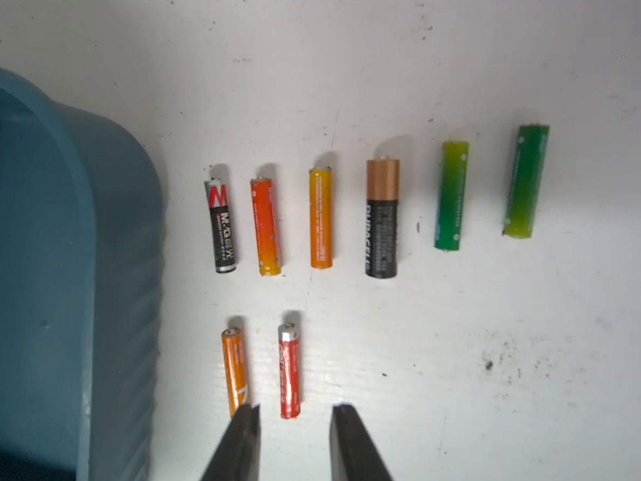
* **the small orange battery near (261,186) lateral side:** left
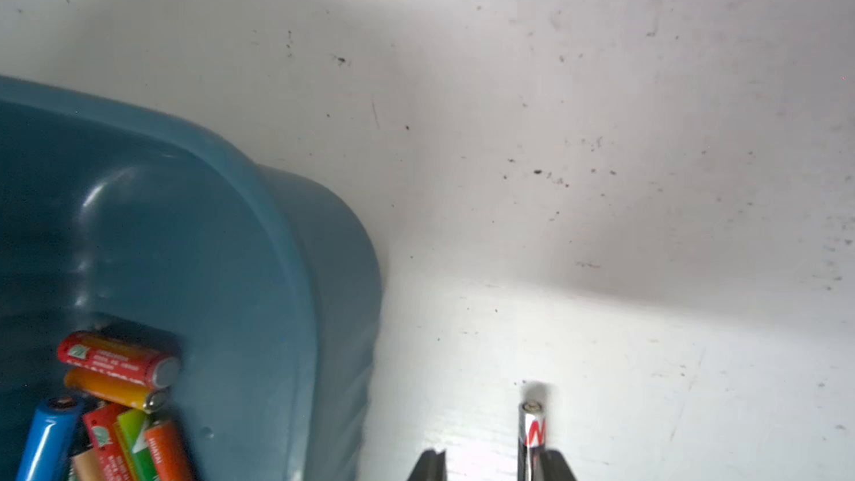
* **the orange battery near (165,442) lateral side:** left
